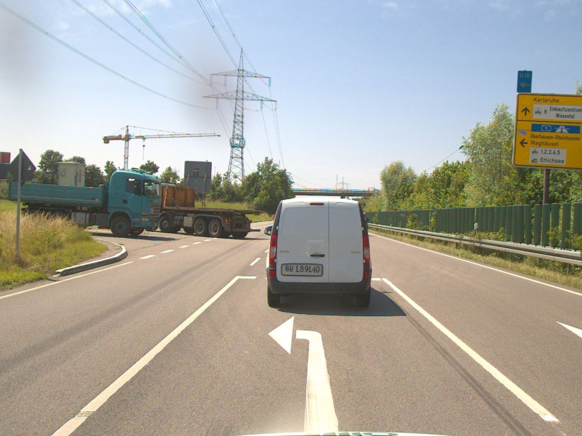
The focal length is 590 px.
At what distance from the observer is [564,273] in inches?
581

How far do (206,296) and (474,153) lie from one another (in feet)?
77.9

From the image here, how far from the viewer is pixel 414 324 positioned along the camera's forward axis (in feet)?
27.1

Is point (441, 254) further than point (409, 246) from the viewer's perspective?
No

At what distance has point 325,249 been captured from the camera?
9.31 m

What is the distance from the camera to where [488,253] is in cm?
2265

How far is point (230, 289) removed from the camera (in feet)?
39.6

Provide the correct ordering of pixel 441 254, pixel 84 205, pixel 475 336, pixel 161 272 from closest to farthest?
1. pixel 475 336
2. pixel 161 272
3. pixel 441 254
4. pixel 84 205

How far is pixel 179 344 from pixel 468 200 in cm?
2651

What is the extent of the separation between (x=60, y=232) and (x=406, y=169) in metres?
50.0

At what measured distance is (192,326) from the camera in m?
8.07

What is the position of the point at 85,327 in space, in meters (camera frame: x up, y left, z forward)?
(-1.41, 2.77, 8.08)

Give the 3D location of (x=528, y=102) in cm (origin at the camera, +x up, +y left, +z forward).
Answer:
(392, -843, 2043)

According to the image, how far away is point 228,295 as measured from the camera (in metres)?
11.2

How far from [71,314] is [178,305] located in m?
1.68

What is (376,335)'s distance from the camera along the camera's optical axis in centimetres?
745

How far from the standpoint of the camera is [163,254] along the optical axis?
21698 mm

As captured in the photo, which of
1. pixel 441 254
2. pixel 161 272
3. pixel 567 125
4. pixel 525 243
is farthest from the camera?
pixel 441 254

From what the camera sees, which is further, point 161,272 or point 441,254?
point 441,254

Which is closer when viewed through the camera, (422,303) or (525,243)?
(422,303)

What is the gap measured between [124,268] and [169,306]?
22.8 ft

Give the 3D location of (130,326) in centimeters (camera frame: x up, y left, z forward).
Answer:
(-138, 215, 798)

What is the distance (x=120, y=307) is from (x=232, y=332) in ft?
9.68
